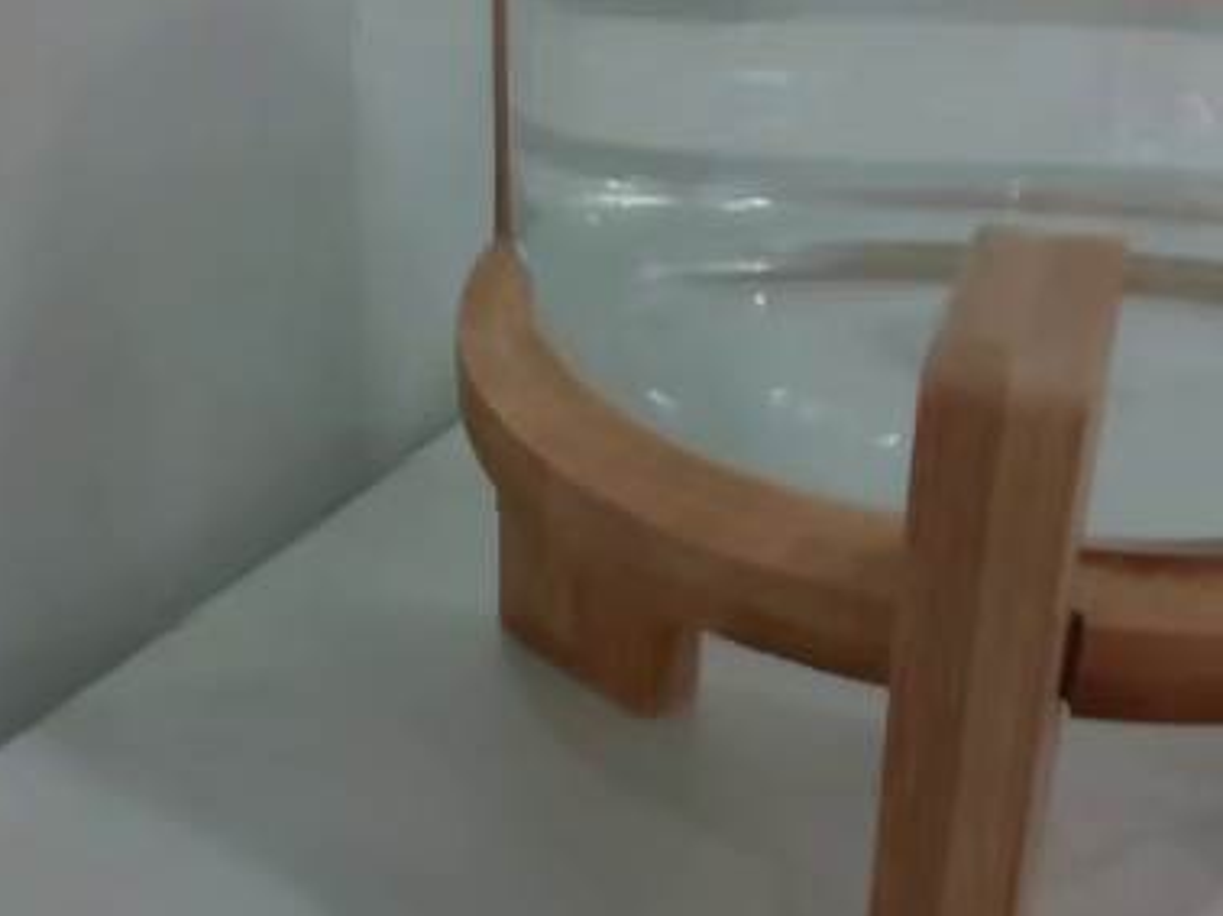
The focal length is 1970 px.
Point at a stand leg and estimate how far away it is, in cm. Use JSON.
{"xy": [1020, 360], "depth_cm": 16.6}
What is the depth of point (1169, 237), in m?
0.202
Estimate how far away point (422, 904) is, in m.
0.317
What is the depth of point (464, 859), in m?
0.326
